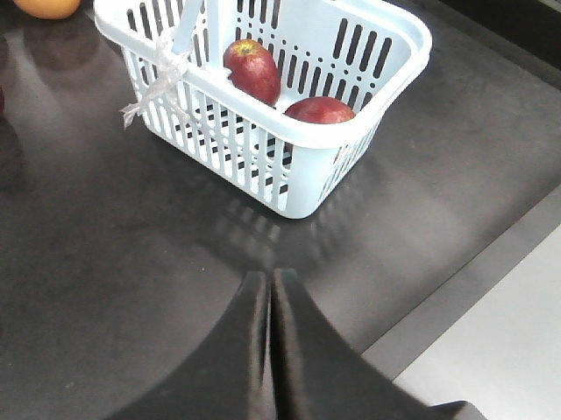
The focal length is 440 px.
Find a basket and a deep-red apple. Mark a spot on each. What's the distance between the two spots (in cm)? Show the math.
Basket: at (275, 161), depth ≈ 35.2 cm
Deep-red apple: at (318, 109), depth ≈ 43.1 cm
Gap in the image plane ≈ 7.3 cm
Depth gap = 43.1 - 35.2 = 7.9 cm
Total distance = √(gap in the image plane² + depth gap²) = √(7.3² + 7.9²) = 10.8 cm
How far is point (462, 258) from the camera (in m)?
0.423
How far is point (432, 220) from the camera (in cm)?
44.8
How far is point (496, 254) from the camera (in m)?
0.415
